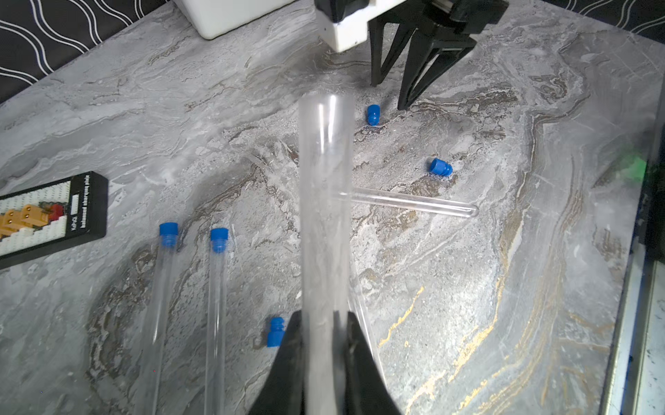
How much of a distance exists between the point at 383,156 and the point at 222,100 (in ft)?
0.734

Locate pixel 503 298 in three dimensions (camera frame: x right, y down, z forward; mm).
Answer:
(163, 89, 216)

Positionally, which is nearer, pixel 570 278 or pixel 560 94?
pixel 570 278

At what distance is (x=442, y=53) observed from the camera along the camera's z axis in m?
0.241

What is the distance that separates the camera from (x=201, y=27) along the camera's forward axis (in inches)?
13.34

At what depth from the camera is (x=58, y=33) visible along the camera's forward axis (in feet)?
1.138

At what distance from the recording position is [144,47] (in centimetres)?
35.6

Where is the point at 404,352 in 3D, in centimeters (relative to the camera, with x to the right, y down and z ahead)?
(6.5, 12.6, 20.0)

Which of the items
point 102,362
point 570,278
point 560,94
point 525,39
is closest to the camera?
point 102,362

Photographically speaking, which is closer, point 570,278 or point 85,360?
point 85,360

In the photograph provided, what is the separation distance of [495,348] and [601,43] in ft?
1.523

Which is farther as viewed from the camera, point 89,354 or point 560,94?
point 560,94

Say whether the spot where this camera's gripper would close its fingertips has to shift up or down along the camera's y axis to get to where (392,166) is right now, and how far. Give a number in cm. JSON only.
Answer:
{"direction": "up", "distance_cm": 8.3}

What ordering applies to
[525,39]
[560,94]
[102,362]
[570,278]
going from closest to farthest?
[102,362] → [570,278] → [560,94] → [525,39]

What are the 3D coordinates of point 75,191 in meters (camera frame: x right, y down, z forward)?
(-0.258, -0.004, 0.237)

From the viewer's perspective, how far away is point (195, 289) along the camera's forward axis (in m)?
0.220

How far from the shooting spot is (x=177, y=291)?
219mm

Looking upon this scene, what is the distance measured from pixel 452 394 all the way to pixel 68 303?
347 millimetres

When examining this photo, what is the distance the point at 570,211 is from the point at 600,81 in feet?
0.711

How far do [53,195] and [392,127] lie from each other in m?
0.374

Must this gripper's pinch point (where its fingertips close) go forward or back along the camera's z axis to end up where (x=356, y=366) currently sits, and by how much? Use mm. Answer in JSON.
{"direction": "back", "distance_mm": 37}

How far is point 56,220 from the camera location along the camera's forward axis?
22.7 centimetres

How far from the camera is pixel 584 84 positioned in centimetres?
32.1

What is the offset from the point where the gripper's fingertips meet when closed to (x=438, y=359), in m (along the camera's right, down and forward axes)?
(0.094, 0.080, 0.102)

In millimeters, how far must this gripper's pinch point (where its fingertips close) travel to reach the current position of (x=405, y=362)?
146

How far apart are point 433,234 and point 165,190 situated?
0.963 ft

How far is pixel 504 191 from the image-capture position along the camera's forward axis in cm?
25.8
